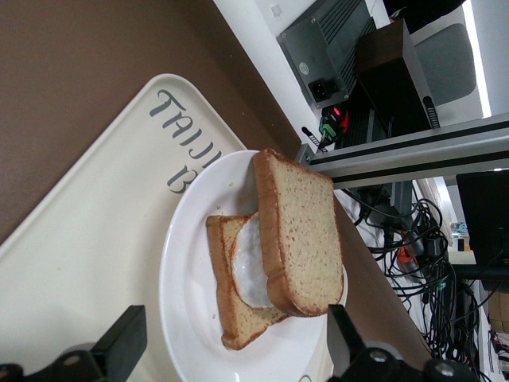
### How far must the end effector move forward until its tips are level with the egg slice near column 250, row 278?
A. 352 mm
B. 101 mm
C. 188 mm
B

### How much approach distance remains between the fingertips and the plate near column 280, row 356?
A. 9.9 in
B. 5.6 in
B

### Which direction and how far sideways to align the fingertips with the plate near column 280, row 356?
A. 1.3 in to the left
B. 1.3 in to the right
B

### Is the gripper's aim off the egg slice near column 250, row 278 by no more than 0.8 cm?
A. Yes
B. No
B

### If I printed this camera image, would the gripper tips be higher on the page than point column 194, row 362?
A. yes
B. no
A

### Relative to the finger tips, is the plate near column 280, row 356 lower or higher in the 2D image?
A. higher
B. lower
B

